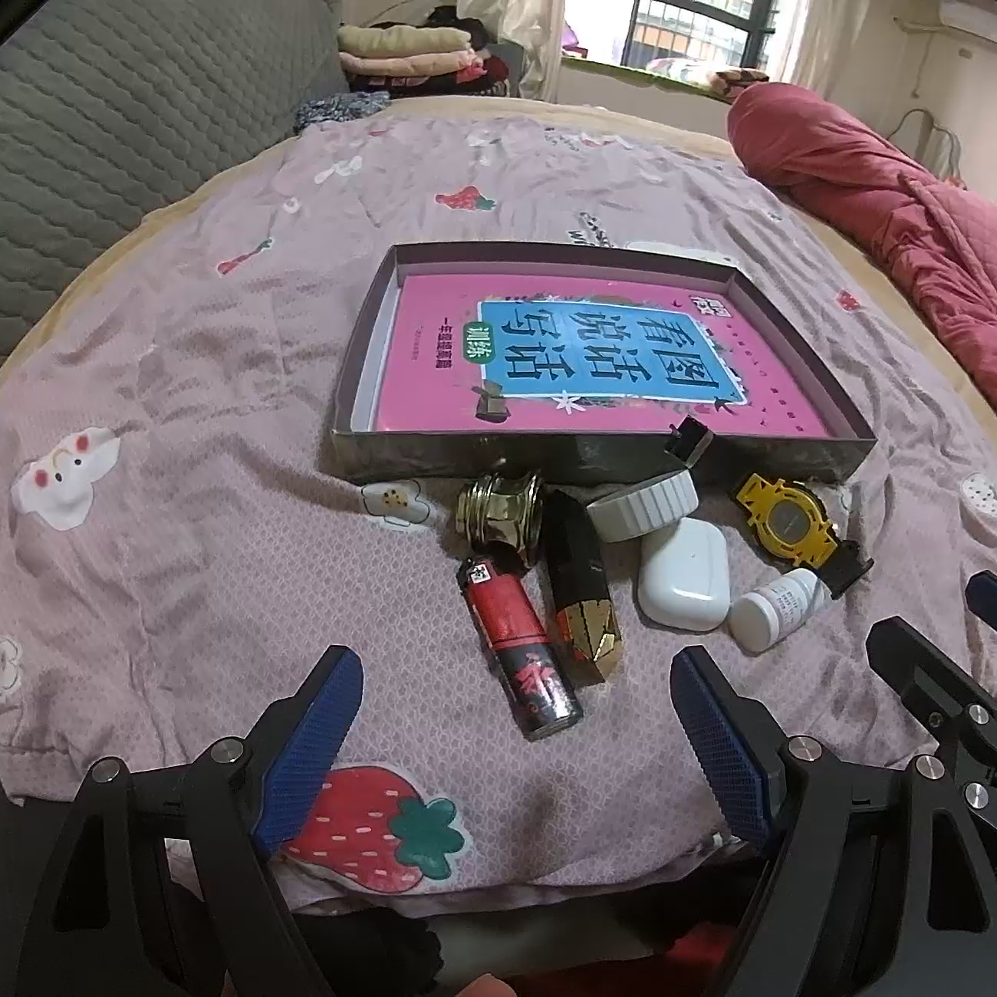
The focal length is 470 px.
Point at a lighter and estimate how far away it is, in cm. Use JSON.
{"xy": [521, 652], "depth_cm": 18.0}
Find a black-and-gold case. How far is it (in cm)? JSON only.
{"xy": [583, 591], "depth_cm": 18.8}
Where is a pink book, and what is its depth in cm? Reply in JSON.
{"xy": [583, 360], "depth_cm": 28.2}
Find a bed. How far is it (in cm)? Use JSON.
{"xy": [169, 431], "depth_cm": 22.1}
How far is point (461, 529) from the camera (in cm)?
20.8
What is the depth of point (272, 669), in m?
0.162
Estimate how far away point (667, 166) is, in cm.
61.1
